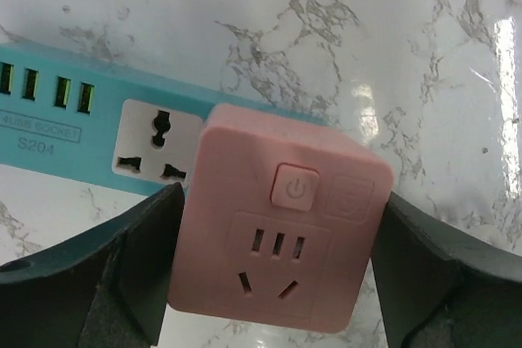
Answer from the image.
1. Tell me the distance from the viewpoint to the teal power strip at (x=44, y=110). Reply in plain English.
The z-distance from the camera to the teal power strip is 16.3 cm.
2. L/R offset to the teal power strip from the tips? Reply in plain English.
The lateral shift required before the jaws line up with the teal power strip is 9.7 cm left.
